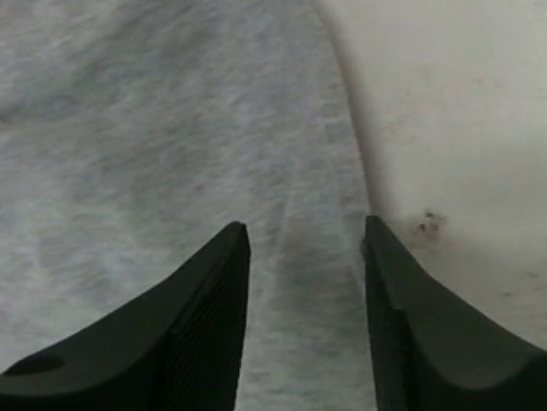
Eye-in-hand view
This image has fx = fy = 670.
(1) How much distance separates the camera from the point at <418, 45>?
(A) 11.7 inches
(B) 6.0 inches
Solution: (B) 6.0 inches
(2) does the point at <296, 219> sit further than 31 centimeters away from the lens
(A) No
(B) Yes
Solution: (A) No
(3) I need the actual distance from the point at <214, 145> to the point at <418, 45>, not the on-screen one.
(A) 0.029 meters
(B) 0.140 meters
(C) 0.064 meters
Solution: (C) 0.064 meters
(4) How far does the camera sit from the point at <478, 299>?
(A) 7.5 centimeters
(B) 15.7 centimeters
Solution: (B) 15.7 centimeters
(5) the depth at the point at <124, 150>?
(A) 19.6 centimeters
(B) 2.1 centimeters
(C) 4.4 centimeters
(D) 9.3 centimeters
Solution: (A) 19.6 centimeters
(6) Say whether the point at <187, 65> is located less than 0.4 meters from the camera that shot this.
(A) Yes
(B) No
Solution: (A) Yes
